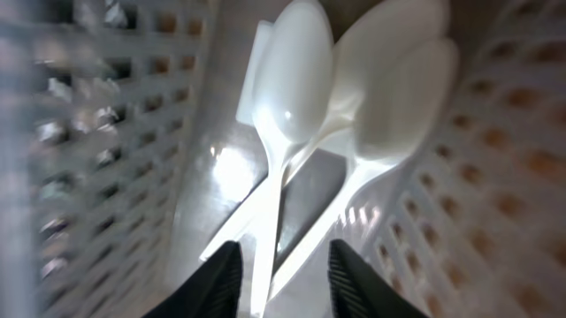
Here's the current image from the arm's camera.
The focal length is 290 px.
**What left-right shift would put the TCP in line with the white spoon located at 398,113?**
Right 5.3cm.

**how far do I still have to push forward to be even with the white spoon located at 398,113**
5.4cm.

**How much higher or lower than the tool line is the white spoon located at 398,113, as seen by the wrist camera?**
Up 3.6cm.

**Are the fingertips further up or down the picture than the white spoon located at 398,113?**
Down.

